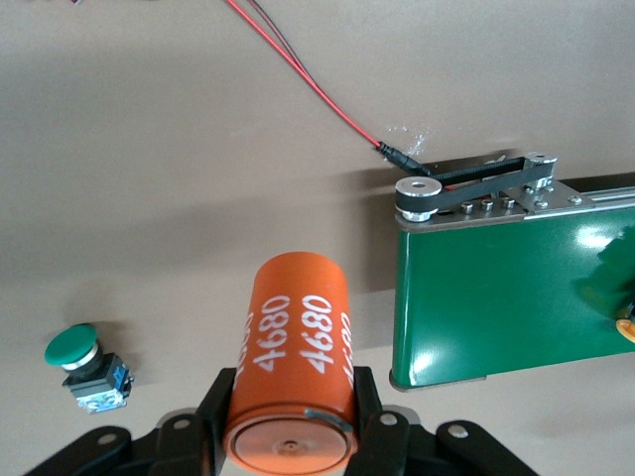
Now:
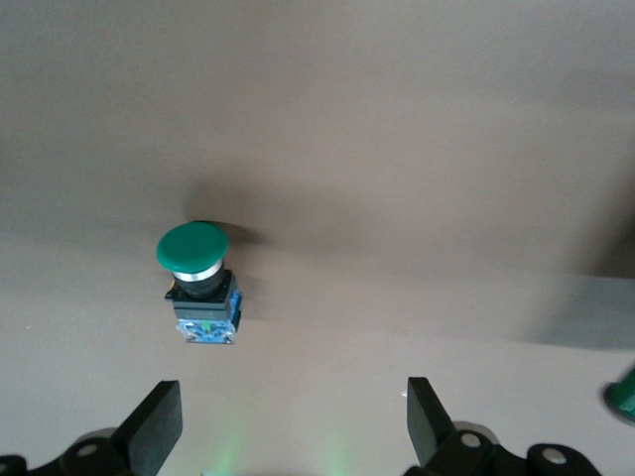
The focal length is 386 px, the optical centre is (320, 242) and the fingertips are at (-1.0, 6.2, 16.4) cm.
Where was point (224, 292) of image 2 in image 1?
[105, 370]
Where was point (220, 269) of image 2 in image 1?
[97, 354]
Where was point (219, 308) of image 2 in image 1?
[103, 382]
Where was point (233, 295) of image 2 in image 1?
[116, 370]
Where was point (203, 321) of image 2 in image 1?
[97, 395]
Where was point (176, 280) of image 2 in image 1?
[66, 370]
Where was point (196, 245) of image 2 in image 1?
[72, 342]
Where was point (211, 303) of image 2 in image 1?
[96, 380]
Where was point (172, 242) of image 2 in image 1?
[54, 345]
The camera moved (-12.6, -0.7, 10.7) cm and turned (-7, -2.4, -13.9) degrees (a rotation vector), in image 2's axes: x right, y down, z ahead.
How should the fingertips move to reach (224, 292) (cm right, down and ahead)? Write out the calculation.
Same point in image 1: (105, 370)
Lens distortion: small
Without the rotation = (105, 370) rotated by (7, 2.4, 13.9) degrees = (113, 267)
Parallax in x = 113 - 224 = -111 px
Pixels from centre = 113 - 320 = -207 px
Depth = (focal length * move right - pixels from centre * move ahead) / parallax = (386 * (-12.6) - (-207) * 10.7) / (-111) = (-4863.6 - (-2214.9)) / (-111) = -2648.7 / (-111) = 23.9 cm
Right of the camera = (x - centre x) * depth / focal length = (224 - 320) * 23.9 / 386 = -5.9 cm
Down from the camera = (y - centre y) * depth / focal length = (292 - 242) * 23.9 / 386 = 3.1 cm
Offset = (right, down, depth) - fingertips = (-5.9, 3.1, 23.9) - (-1.0, 6.2, 16.4) = (-4.9, -3.1, 7.5) cm
Would the fingertips close on that exact spot? no
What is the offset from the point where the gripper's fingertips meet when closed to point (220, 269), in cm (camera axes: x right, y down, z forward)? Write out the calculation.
Same point in image 1: (97, 354)
Lens distortion: small
Without the rotation = (97, 354) rotated by (7, 2.4, 13.9) degrees = (108, 251)
Parallax in x = 108 - 220 = -112 px
Pixels from centre = 108 - 320 = -212 px
Depth = (focal length * move right - pixels from centre * move ahead) / parallax = (386 * (-12.6) - (-212) * 10.7) / (-112) = (-4863.6 - (-2268.4)) / (-112) = -2595.2 / (-112) = 23.2 cm
Right of the camera = (x - centre x) * depth / focal length = (220 - 320) * 23.2 / 386 = -6.0 cm
Down from the camera = (y - centre y) * depth / focal length = (269 - 242) * 23.2 / 386 = 1.6 cm
Offset = (right, down, depth) - fingertips = (-6.0, 1.6, 23.2) - (-1.0, 6.2, 16.4) = (-5.0, -4.6, 6.8) cm
Would the fingertips close on that exact spot? no
